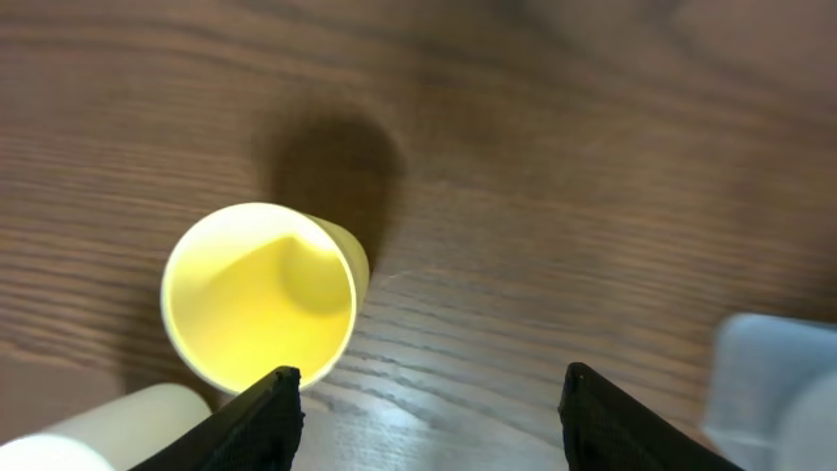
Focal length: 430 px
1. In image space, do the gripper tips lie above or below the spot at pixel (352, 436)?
Above.
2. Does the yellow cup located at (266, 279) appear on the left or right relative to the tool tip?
Left.
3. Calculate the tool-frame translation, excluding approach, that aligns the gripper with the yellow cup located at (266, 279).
8.6 centimetres to the left; 5.4 centimetres down.
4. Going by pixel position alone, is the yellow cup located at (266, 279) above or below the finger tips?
Above.
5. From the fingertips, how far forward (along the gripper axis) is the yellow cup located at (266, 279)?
13.1 centimetres.
